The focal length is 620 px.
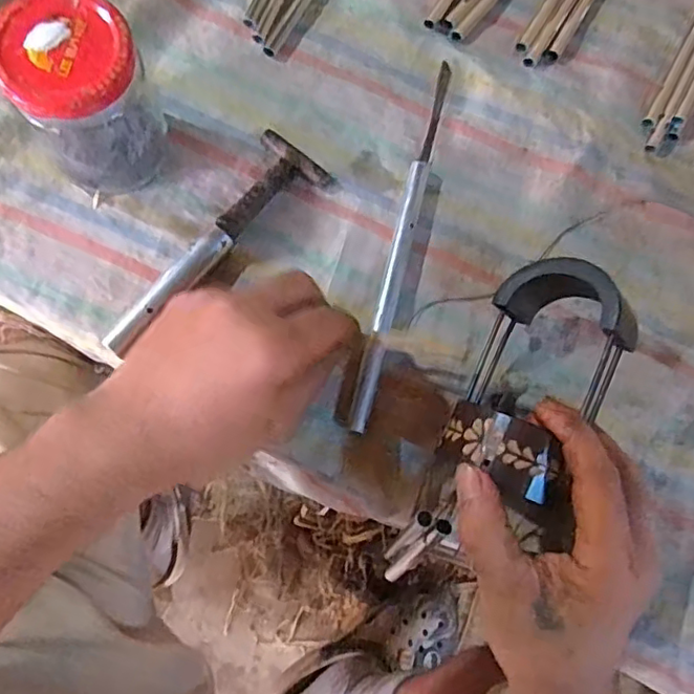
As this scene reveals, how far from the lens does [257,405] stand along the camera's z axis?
0.27 m

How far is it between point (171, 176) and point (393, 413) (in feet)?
0.63

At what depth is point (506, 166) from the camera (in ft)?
1.27

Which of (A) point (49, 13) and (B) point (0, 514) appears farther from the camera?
(A) point (49, 13)

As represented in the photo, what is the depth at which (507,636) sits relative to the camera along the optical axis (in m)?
0.28

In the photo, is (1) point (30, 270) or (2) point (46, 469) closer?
(2) point (46, 469)

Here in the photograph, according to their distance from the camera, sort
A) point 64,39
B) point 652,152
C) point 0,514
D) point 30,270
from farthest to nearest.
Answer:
point 652,152
point 30,270
point 64,39
point 0,514

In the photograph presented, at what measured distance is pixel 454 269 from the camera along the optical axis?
37.5 cm

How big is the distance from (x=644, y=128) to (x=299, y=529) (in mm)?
643

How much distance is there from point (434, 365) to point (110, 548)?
24.7cm

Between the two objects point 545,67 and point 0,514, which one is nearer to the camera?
point 0,514

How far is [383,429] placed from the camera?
13.66 inches

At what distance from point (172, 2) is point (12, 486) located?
1.007ft

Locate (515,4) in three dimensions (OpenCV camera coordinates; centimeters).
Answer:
(11.0, -22.4, 40.6)

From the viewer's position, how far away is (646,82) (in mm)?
401

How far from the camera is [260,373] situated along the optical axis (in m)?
0.27

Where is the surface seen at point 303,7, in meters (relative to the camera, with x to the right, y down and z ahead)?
(-0.028, -0.217, 0.397)

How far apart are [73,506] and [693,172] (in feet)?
1.31

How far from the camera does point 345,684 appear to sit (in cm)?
69.2

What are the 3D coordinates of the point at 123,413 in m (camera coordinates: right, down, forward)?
(-0.098, 0.029, 0.272)

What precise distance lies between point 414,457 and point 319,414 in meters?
0.06

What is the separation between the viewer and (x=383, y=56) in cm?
39.9

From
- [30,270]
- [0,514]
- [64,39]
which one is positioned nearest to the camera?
[0,514]
